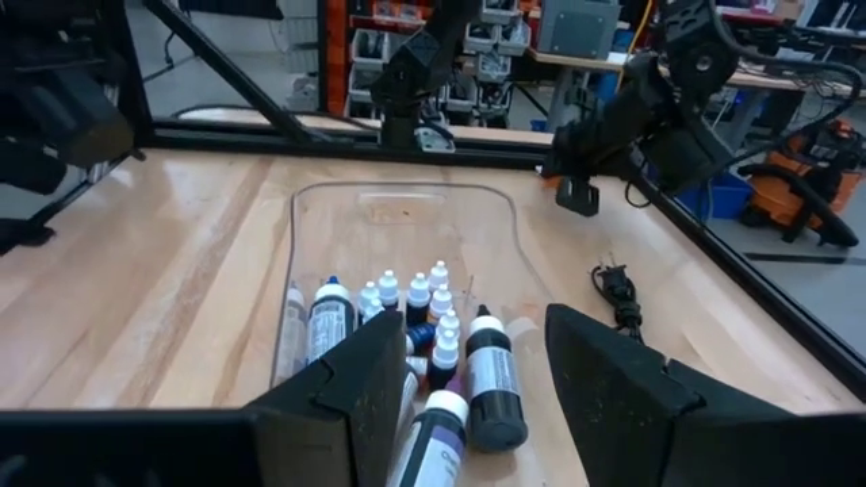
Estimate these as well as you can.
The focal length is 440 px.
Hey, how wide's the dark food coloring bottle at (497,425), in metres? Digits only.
0.029
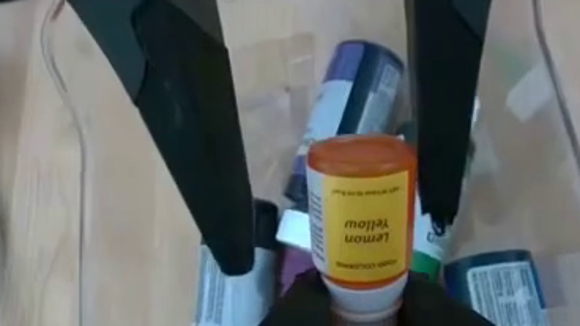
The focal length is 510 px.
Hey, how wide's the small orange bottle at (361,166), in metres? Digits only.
0.018
